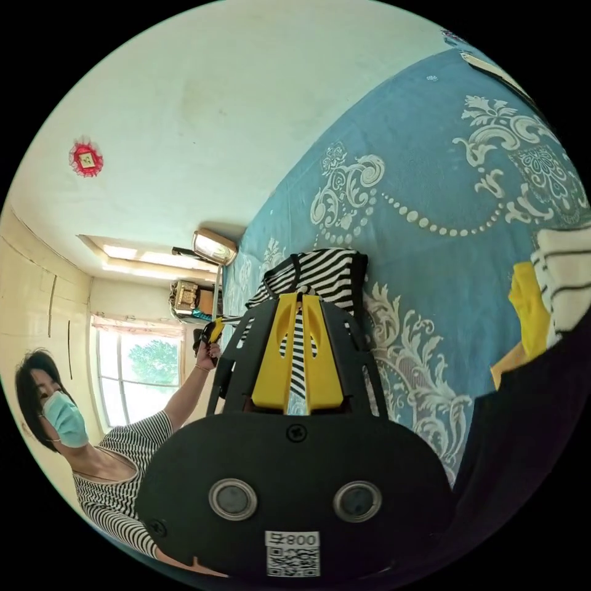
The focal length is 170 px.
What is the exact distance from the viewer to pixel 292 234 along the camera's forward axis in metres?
0.676

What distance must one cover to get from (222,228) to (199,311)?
8.198ft

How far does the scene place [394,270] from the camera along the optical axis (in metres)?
0.295

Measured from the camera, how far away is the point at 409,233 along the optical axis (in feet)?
0.892

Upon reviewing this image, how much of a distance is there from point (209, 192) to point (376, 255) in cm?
112.7

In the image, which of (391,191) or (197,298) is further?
(197,298)

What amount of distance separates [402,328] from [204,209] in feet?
4.631

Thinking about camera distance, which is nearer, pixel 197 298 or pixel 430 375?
pixel 430 375

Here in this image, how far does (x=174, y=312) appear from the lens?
3031mm

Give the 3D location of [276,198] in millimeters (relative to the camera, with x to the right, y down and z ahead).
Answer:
(-123, -566, 873)

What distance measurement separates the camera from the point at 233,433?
0.043 m

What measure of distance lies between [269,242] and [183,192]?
29.71 inches

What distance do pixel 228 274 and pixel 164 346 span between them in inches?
135.94

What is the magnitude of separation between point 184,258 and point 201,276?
0.683 meters

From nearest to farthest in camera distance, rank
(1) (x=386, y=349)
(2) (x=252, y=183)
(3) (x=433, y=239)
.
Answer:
(3) (x=433, y=239), (1) (x=386, y=349), (2) (x=252, y=183)

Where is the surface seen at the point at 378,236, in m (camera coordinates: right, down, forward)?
(0.173, -0.134, 0.334)

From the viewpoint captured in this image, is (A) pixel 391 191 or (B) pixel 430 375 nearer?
(B) pixel 430 375

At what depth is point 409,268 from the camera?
27.0 cm

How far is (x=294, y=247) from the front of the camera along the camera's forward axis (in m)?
0.645

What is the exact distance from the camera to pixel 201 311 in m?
3.291

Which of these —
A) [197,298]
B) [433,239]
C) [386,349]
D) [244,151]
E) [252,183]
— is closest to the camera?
[433,239]

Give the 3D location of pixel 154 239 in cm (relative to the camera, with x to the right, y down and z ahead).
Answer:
(-158.4, -66.1, 144.6)

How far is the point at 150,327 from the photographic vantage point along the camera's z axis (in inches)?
125.20
